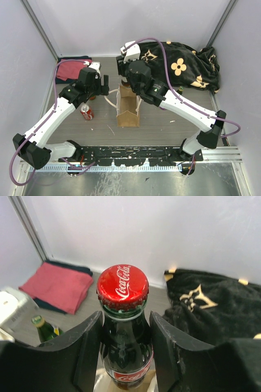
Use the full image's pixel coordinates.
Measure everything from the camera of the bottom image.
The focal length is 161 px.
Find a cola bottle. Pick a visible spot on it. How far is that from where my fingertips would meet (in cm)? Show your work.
Where the fingertips would meet: at (125, 315), depth ≈ 14.9 cm
Cola bottle: at (124, 338), depth ≈ 12.5 cm
Forward = object depth - fingertip depth = 12.5 - 14.9 = -2.4 cm
Right of the fingertips ≈ -0.1 cm
Down from the fingertips ≈ 1.6 cm
Distance = sqrt(forward^2 + right^2 + down^2) = sqrt((-2.4)^2 + (-0.1)^2 + 1.6^2) = 2.9 cm
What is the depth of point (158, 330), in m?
0.103
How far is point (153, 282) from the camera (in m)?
0.714
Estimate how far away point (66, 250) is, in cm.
74.3
